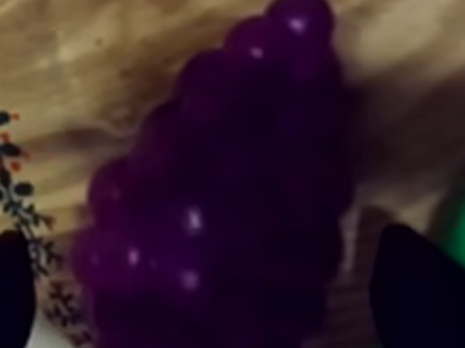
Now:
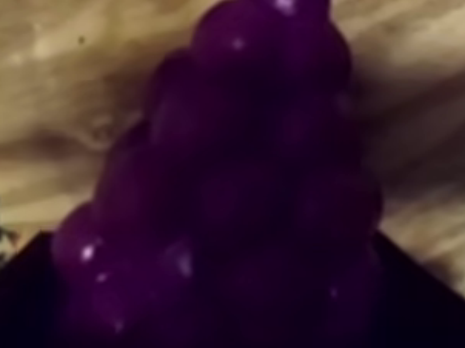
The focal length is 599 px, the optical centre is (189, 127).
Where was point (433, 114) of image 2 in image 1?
[405, 83]
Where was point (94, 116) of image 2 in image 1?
[115, 108]
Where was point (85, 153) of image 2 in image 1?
[109, 140]
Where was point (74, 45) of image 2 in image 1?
[93, 47]
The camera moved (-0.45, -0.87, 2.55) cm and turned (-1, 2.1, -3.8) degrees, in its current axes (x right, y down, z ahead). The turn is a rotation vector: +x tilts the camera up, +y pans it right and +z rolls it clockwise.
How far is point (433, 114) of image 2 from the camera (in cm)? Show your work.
Match in image 1: (405, 83)
Lens distortion: too large to triangulate
Estimated depth ≈ 14.4 cm
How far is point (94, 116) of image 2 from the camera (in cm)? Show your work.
Match in image 1: (115, 108)
Lens distortion: small
Corrected for the turn = (115, 108) rotated by (1, -2.1, 3.8) degrees = (94, 92)
Disparity in y = 92 − 116 = -24 px
Pixels from centre = 92 − 127 = -35 px
Depth = (focal length × move down − pixels from centre × move ahead) / disparity = (599 × (-0.87) − (-35) × 2.55) / (-24) = (-521.13 − (-89.25)) / (-24) = -431.88 / (-24) = 18.0 cm
